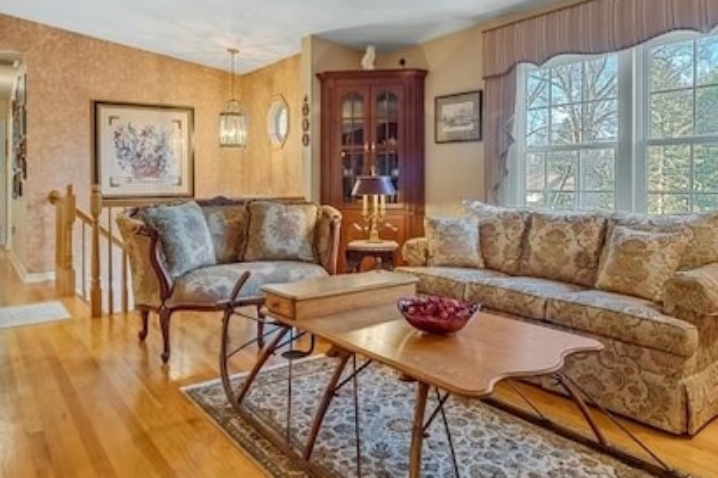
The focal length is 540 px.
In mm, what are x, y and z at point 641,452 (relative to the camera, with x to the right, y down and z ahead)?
(1132, 847, 2251)

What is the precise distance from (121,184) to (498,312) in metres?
4.73

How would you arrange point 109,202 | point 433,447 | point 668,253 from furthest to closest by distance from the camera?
point 109,202 > point 668,253 > point 433,447

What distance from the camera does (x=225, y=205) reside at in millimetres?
4072

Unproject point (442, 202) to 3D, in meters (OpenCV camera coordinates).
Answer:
(0.73, -0.33, 4.74)

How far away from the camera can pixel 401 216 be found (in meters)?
4.85

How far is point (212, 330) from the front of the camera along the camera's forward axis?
13.1 feet

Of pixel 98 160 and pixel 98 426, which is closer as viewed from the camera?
pixel 98 426

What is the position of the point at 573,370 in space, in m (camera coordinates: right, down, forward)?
(1.05, 0.64, 2.73)

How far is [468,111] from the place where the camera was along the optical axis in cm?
444

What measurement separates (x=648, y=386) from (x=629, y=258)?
685 mm

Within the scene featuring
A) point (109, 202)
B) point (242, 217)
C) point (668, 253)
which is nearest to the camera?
point (668, 253)

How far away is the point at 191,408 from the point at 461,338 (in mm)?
1418

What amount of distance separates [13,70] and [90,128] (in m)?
1.53

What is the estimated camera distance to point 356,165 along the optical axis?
16.2 feet

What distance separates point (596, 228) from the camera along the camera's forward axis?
3.17 m

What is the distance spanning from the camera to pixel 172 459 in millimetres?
2168

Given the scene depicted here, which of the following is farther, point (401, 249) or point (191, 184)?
point (191, 184)

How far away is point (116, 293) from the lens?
202 inches

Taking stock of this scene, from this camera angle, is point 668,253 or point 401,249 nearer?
point 668,253

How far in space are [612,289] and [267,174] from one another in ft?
14.3

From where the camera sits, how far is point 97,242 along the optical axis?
4298mm

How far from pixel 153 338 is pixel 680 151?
3.62 metres
